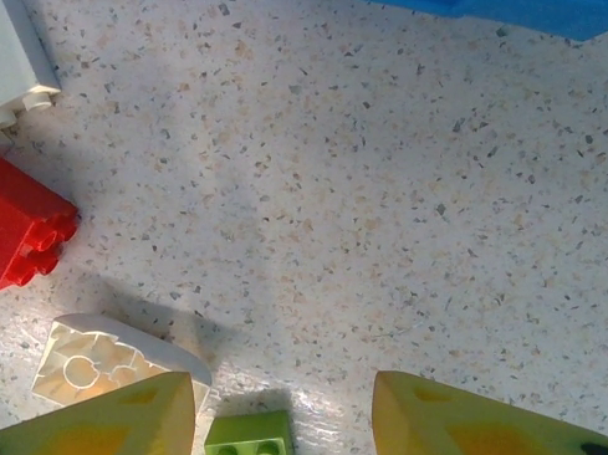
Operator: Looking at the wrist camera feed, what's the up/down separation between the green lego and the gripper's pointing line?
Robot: 0.090 meters down.
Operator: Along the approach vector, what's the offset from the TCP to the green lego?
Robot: 0.057 meters.
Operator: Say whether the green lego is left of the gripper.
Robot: Yes.
